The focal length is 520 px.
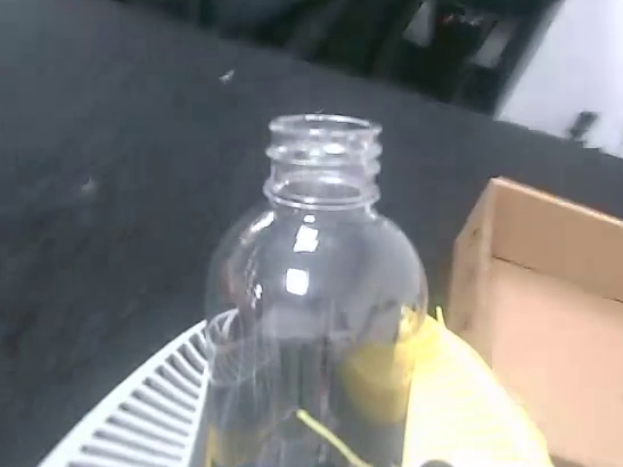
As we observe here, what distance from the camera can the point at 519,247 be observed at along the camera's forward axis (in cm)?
31.0

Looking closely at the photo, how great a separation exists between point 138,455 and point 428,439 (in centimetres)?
4.7

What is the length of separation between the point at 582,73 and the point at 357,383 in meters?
1.650

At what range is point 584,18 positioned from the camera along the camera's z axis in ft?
4.595

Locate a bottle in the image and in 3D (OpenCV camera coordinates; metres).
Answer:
(322, 251), at (0.002, 0.003, 0.092)

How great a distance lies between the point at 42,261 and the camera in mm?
266

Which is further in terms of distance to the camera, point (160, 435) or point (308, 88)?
point (308, 88)

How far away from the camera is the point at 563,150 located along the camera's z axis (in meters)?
0.428

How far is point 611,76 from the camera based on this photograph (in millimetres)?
1433

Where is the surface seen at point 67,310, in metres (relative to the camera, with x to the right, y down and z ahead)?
(-0.116, 0.037, 0.249)

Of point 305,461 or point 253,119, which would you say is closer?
point 305,461

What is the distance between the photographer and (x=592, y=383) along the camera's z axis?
10.49 inches

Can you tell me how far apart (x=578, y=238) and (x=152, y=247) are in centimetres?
23.8

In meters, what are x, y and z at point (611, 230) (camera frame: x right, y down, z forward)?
(0.163, -0.002, 0.282)

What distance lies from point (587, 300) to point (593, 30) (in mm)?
1383

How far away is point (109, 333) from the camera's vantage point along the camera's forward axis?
244 millimetres

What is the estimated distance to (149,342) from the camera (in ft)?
0.800

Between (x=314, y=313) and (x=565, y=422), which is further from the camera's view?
(x=565, y=422)
